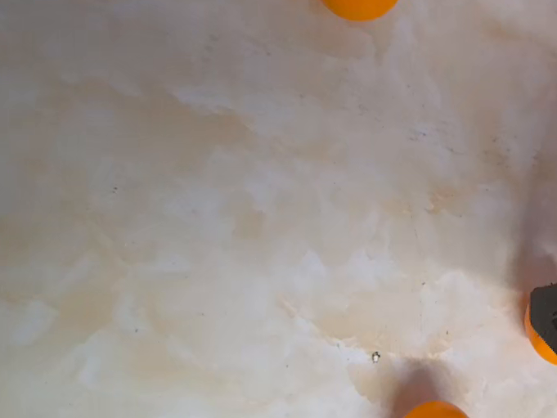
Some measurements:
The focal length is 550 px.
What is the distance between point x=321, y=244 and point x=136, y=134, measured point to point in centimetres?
6.5
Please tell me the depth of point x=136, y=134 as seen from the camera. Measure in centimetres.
18.9
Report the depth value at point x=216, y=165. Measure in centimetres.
19.4
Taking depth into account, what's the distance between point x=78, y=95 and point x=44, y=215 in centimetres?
3.3
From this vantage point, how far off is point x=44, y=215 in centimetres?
18.4
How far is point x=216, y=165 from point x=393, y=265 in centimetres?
7.1
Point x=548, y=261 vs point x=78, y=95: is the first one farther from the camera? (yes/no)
Yes
